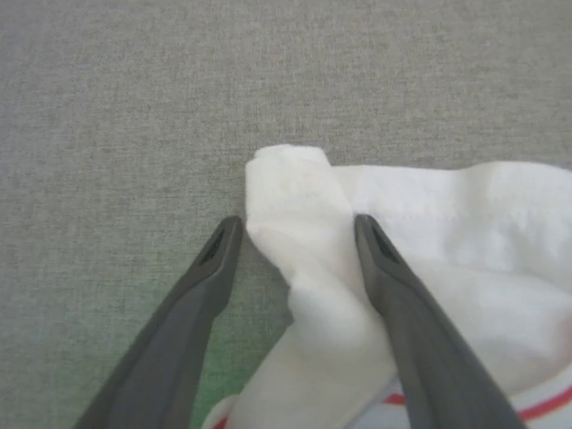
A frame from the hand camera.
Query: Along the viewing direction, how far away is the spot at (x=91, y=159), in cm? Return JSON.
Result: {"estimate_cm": 10.6}
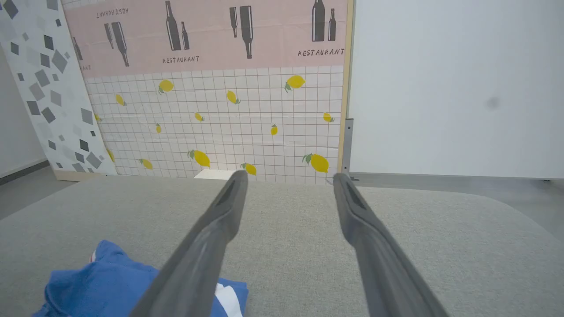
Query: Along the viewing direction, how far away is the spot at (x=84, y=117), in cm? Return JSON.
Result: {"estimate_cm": 114.1}
